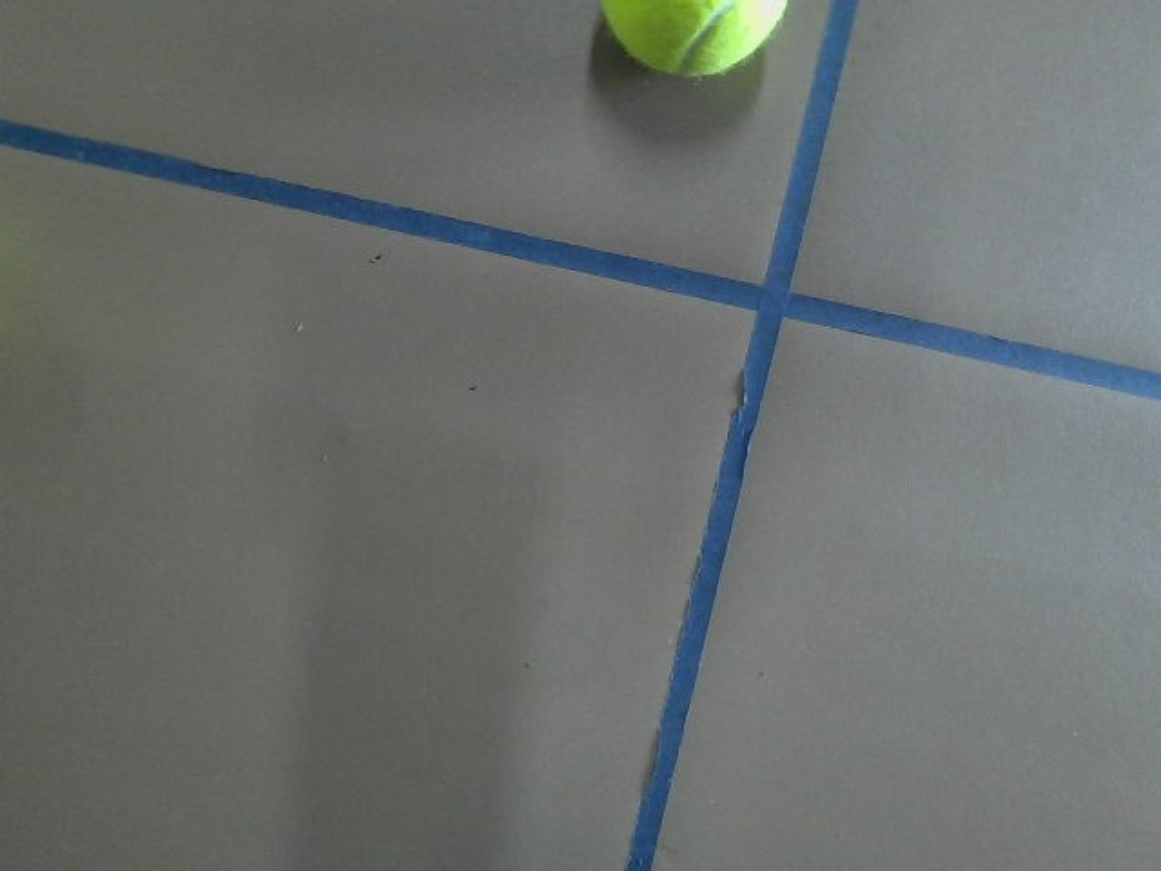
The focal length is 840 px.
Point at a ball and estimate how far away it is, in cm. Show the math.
Location: (682, 37)
Edges: (617, 38), (768, 38)
Apparent size = 768 - 617 = 151 px
True size ~ 5.3 cm
Depth = focal length * true size / apparent size = 840 * 5.3 / 151 = 29.5 cm
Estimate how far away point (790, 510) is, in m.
0.335
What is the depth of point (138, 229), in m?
0.344
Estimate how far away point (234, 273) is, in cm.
34.2
